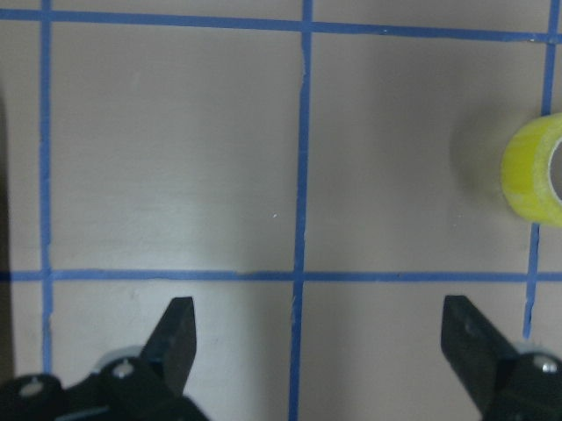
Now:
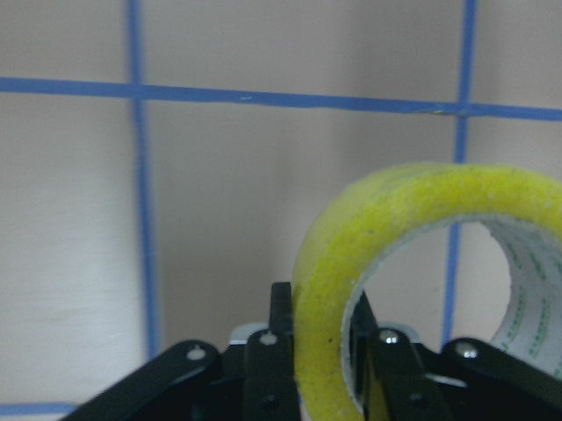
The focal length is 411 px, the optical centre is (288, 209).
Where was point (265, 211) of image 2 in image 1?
[397, 118]
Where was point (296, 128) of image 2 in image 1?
[421, 53]
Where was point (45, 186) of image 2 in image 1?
[238, 97]
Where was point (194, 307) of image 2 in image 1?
[342, 193]
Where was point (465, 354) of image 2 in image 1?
on the gripper
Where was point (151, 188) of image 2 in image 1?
[313, 99]
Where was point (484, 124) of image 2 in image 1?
out of view
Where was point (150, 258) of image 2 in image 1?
[311, 153]
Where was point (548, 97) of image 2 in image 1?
out of view
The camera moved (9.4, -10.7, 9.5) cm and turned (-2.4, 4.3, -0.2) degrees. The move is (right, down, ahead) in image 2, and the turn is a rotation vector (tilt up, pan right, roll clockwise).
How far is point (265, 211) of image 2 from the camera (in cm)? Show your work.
Same point in image 1: (397, 118)
Lens distortion: small
With the camera's turn undone = (397, 118) rotated by (2.4, -4.3, 0.2) degrees = (366, 102)
Shift in y = 102 - 211 = -109 px
Pixels from centre = 102 - 209 = -107 px
Depth = (focal length * move down - pixels from centre * move ahead) / shift = (411 * (-10.7) - (-107) * 9.5) / (-109) = (-4397.7 - (-1016.5)) / (-109) = -3381.2 / (-109) = 31.0 cm
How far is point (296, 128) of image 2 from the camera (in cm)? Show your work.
Same point in image 1: (421, 53)
Lens distortion: small
With the camera's turn undone = (421, 53) rotated by (2.4, -4.3, 0.2) degrees = (390, 37)
Shift in x = 390 - 296 = 94 px
Pixels from centre = 390 - 288 = 102 px
Depth = (focal length * move right - pixels from centre * move ahead) / shift = (411 * 9.4 - 102 * 9.5) / 94 = (3863.4 - 969) / 94 = 2894.4 / 94 = 30.8 cm
